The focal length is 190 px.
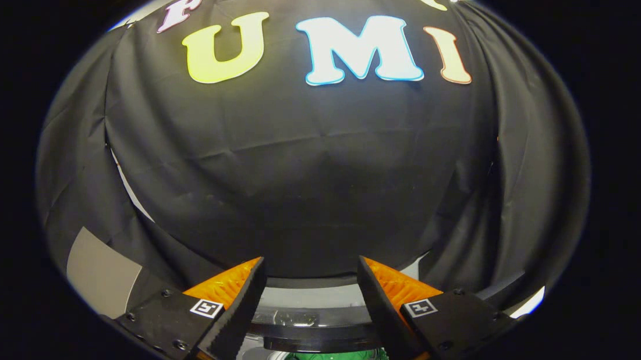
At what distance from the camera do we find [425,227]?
2.639ft

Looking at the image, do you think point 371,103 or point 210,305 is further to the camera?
point 371,103

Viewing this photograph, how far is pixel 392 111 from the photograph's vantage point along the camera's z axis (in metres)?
0.53

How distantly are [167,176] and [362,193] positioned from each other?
77.7cm

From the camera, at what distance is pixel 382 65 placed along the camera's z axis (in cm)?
45.0

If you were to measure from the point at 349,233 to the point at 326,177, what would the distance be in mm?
305

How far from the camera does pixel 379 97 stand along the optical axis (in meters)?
0.51

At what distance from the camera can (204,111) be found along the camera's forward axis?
0.52 meters

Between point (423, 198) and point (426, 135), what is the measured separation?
0.30 metres

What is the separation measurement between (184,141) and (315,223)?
0.62 meters

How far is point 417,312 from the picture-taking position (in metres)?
0.06

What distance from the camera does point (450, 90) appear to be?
0.49m

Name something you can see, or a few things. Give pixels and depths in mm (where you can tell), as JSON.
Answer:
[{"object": "black cloth wall", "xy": [311, 161], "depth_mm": 606}, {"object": "pale panel", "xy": [101, 271]}, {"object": "washing machine", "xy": [317, 342]}]

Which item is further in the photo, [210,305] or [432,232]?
[432,232]

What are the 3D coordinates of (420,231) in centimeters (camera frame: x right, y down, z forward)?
(49.3, 28.5, 81.1)

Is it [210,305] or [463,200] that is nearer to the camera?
[210,305]

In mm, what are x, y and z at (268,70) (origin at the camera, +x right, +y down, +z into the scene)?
(-156, -392, 480)

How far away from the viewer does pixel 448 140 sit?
586mm
